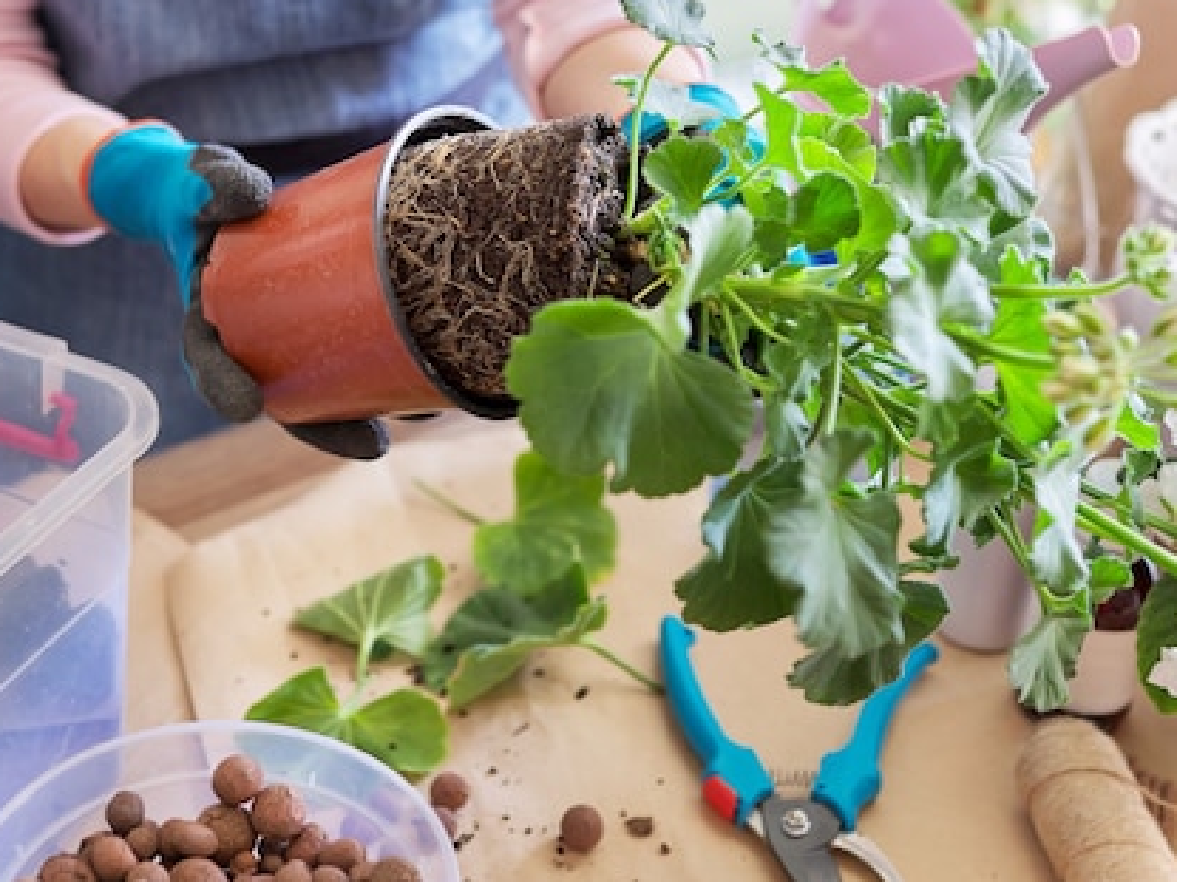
- Which is the far one, the spot at pixel <389, 276> or the pruning shears? Answer in a sentence.
- I'd go with the pruning shears.
- Depth of the small terracotta pot seen at <330, 293> from the viewer? Tell me briefly.
- About 1072 mm from the camera.
- From the camera, how far is the blue gardening glove seen at <185, 231>? Answer in a sentence.
- Its depth is about 1166 mm.
- Where along the depth axis is the root ball with soil, counting from the camera? Answer in a sentence.
- The depth is 1040 mm.
- Which has more distance from the camera: the spot at pixel <330, 769> or the spot at pixel <866, 12>? Answer in a sentence.
- It's the spot at pixel <866, 12>.
